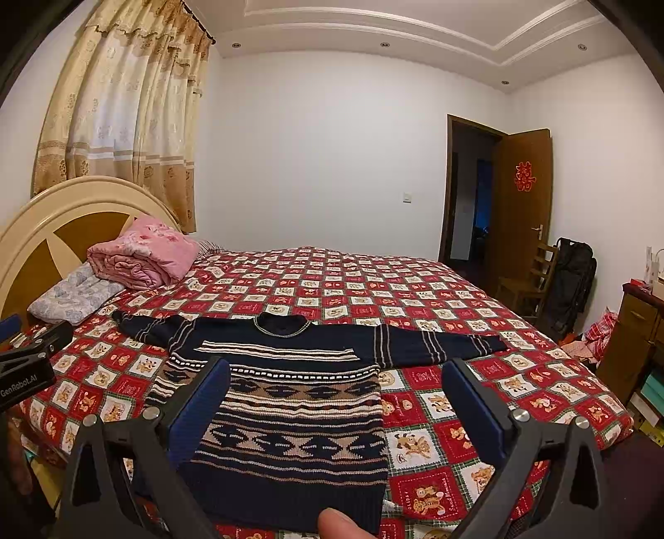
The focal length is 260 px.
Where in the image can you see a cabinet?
(634, 332)

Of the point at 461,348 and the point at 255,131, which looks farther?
the point at 255,131

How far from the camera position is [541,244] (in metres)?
1.861

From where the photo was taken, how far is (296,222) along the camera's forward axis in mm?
2372

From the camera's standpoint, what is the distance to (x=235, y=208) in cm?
224.8

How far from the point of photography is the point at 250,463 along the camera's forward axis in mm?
287

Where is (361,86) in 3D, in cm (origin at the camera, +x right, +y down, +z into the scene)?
(27.5, -200.7, 198.3)

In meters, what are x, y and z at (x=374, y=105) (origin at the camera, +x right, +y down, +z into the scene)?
(0.397, -1.807, 2.067)

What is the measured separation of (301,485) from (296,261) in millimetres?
1275

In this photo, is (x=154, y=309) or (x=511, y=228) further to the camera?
(x=511, y=228)

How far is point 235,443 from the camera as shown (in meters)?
0.314

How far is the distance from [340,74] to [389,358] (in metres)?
2.666

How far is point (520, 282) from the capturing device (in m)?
2.057

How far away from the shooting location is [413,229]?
2532 millimetres

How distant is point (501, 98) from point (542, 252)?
6.556ft

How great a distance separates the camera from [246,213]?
2282 millimetres

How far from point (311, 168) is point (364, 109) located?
0.842 m

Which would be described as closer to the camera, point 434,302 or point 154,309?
point 154,309
